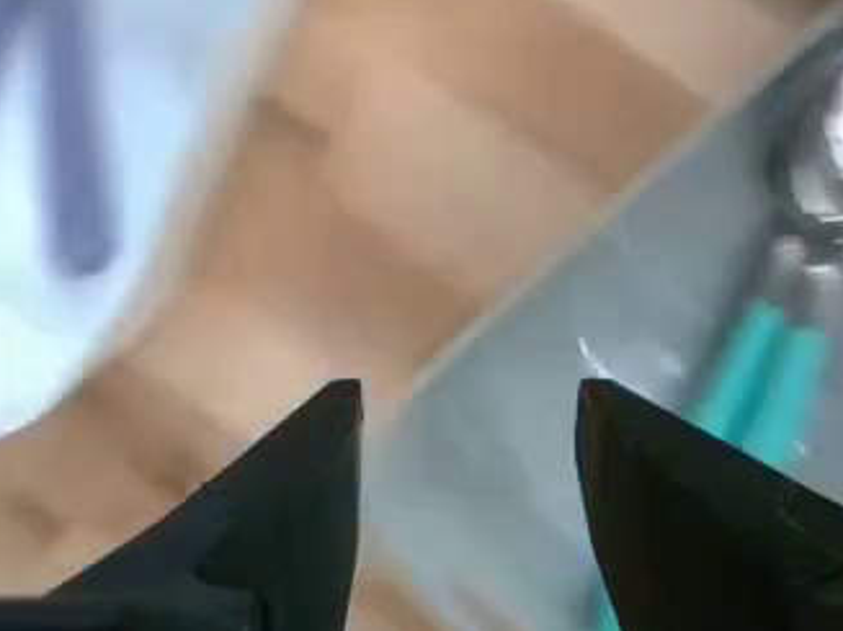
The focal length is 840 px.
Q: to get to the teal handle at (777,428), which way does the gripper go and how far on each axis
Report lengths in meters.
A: right: 0.09 m, down: 0.06 m and forward: 0.10 m
